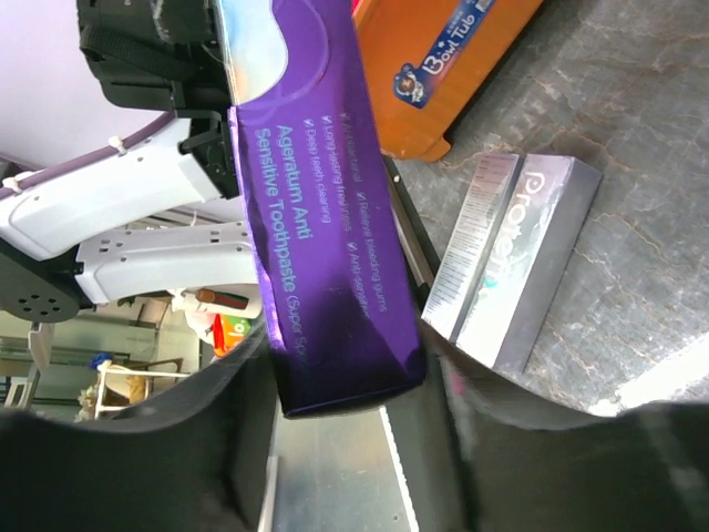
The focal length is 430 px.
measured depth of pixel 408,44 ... 0.381 m
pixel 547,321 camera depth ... 0.342 m
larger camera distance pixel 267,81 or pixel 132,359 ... pixel 132,359
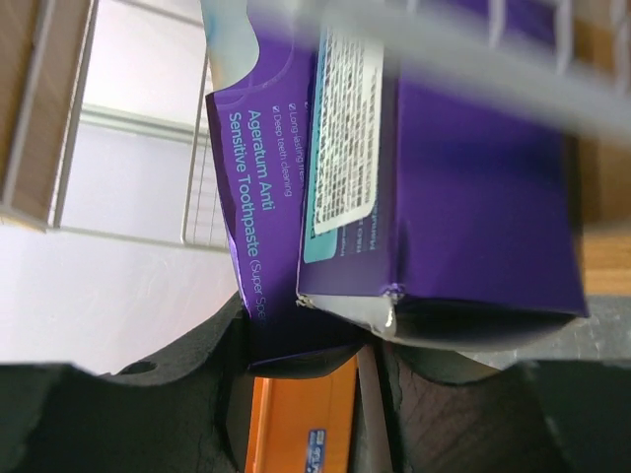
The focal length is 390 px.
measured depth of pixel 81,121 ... 0.698 m
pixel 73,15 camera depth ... 0.266 m
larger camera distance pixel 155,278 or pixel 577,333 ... pixel 155,278
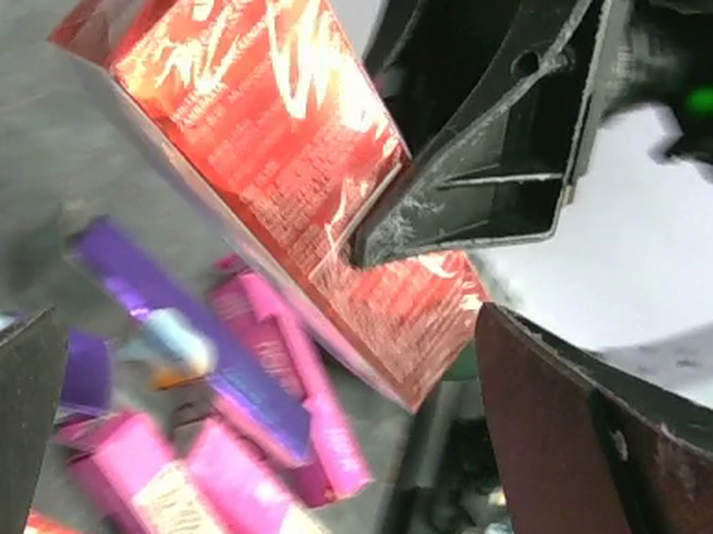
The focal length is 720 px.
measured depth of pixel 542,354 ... 0.116 m
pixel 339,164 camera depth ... 0.211 m
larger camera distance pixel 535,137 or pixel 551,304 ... pixel 551,304
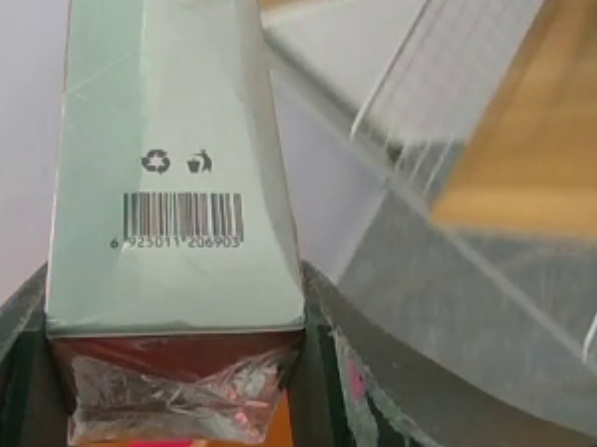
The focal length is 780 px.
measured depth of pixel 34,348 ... 0.102 m
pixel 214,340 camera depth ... 0.120 m
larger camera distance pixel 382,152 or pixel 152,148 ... pixel 382,152
